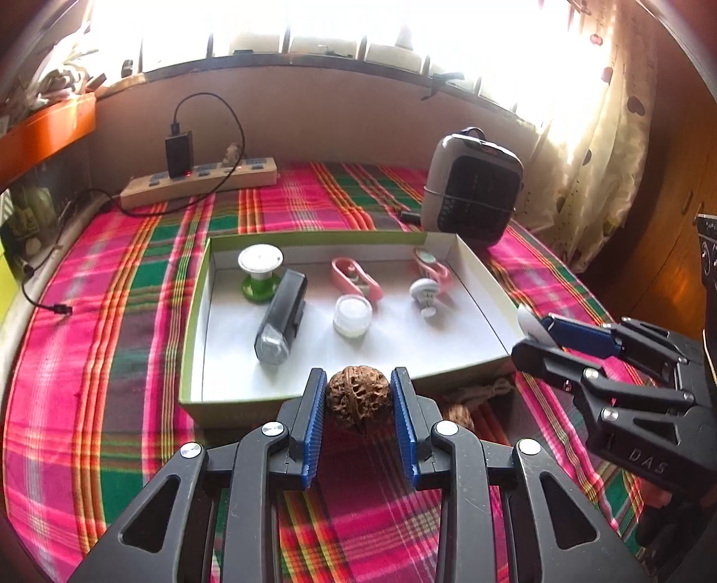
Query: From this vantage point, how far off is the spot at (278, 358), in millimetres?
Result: About 164 millimetres from the camera.
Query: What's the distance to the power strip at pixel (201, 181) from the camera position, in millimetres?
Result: 320 millimetres, roughly.
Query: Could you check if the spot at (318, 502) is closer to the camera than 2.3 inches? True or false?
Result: false
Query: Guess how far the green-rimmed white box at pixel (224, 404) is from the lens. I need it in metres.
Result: About 0.115 metres from the camera.
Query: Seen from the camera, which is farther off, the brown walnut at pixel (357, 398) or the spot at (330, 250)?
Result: The spot at (330, 250) is further away.
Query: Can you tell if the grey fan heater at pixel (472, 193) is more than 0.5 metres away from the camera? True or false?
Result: false
